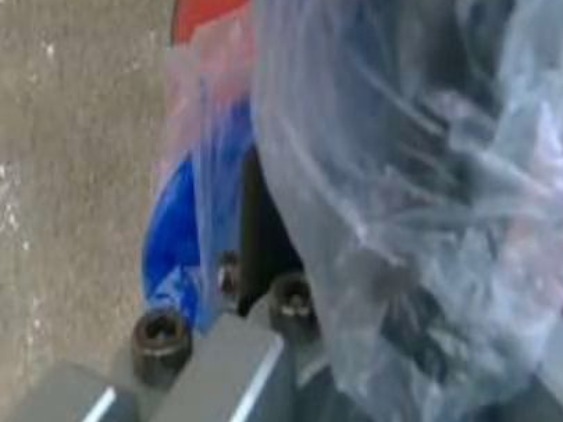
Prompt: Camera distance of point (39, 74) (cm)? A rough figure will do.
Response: Roughly 41 centimeters from the viewpoint.

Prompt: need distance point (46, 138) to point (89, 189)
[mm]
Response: Best guess: 36 millimeters.

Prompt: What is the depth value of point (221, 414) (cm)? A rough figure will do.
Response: 8 centimeters.

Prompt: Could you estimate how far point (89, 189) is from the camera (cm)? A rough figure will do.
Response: Approximately 43 centimeters.

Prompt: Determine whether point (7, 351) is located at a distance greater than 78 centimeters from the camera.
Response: no

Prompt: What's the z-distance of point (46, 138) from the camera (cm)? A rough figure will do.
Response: I'd estimate 42 centimeters.

